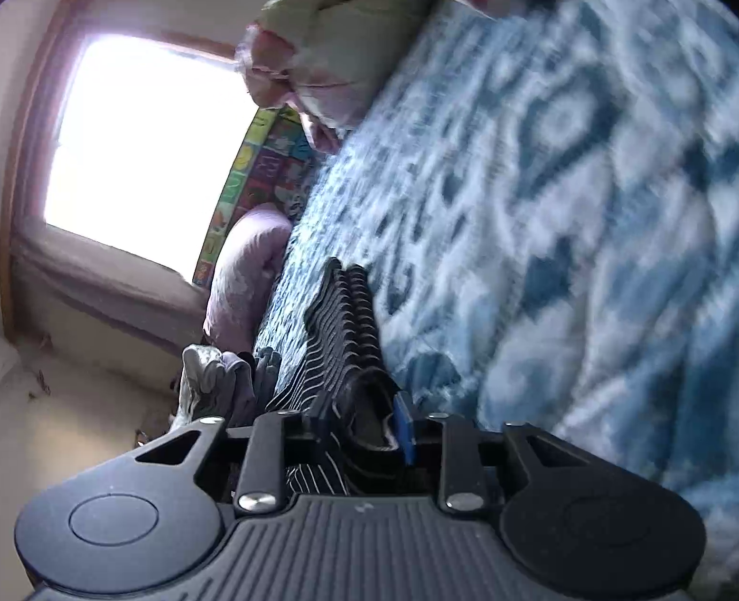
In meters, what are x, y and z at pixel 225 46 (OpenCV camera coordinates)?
(-0.748, -1.360, 1.412)

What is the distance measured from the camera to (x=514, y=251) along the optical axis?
0.151 metres

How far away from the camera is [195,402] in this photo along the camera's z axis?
0.534 meters

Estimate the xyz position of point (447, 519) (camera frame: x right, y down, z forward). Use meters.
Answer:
(0.013, 0.037, 0.051)

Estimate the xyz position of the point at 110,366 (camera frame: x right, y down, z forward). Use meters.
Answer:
(-1.809, 0.436, 1.967)

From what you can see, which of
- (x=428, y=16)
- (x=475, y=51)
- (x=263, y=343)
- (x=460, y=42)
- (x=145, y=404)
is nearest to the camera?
(x=475, y=51)

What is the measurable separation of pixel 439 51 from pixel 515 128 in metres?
0.355

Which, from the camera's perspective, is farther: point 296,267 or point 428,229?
point 296,267

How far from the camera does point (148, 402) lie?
80.42 inches

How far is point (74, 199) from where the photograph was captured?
1.540 m

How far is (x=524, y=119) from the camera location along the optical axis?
17.4 centimetres

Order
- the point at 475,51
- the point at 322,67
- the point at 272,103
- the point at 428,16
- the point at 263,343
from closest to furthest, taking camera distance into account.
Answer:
the point at 475,51
the point at 428,16
the point at 322,67
the point at 272,103
the point at 263,343

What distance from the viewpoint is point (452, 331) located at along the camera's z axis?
0.580 ft

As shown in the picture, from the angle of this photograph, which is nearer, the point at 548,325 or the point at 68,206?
the point at 548,325

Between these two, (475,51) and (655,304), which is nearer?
(655,304)

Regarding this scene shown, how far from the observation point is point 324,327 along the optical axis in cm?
28.5

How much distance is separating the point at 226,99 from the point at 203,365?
164.6cm

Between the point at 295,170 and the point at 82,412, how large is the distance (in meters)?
2.030

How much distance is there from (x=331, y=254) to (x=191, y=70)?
5.748ft

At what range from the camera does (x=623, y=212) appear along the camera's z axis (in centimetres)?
9.9

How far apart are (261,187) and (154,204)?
65.0 cm

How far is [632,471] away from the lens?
0.228 ft

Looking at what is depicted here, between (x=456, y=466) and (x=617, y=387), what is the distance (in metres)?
0.059
